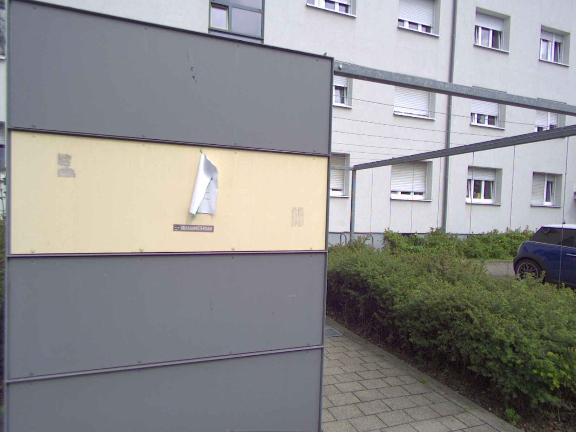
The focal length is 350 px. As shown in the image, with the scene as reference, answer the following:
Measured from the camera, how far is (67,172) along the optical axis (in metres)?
1.62

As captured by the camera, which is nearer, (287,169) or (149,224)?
(149,224)

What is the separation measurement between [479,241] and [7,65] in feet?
44.3

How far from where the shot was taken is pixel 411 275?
4748 millimetres

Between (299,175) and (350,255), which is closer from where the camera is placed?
(299,175)

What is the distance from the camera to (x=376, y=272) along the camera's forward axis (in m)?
4.29

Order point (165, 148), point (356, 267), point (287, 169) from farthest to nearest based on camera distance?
point (356, 267) > point (287, 169) > point (165, 148)

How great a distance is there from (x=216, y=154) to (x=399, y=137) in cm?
1169

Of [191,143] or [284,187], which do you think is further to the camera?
[284,187]

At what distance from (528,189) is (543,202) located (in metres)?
0.75

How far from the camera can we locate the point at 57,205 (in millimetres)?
1602

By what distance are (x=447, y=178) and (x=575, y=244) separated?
20.6 feet

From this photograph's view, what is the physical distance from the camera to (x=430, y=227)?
12285 mm

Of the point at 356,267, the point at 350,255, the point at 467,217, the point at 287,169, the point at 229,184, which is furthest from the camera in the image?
the point at 467,217

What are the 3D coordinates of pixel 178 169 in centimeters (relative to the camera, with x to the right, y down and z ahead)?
(-54, -22, 170)

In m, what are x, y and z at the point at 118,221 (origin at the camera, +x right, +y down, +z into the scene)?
(-0.80, 0.03, 1.63)

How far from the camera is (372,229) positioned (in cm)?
1228

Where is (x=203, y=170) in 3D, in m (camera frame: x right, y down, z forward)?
(-0.50, -0.26, 2.07)

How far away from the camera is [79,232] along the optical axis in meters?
1.58

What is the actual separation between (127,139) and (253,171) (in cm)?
64

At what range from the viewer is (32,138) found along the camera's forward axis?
1.50m

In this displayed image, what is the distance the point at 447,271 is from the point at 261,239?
3.05 m

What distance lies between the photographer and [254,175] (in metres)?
1.96
